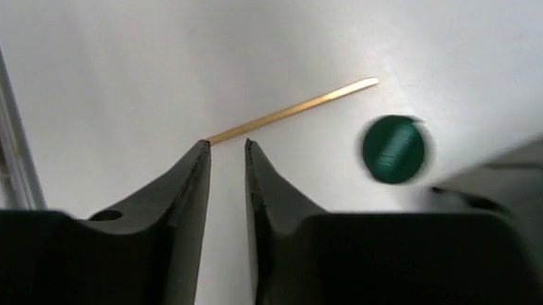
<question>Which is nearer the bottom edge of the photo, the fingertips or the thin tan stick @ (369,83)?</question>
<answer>The fingertips are closer to the bottom edge than the thin tan stick @ (369,83).</answer>
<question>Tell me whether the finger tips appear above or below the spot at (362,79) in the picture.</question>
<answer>The finger tips appear below the spot at (362,79) in the picture.</answer>
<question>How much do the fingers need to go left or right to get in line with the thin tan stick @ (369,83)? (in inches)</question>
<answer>4.2 in right, approximately.</answer>
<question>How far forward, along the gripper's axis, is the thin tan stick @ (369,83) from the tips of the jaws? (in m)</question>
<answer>About 0.119 m.</answer>
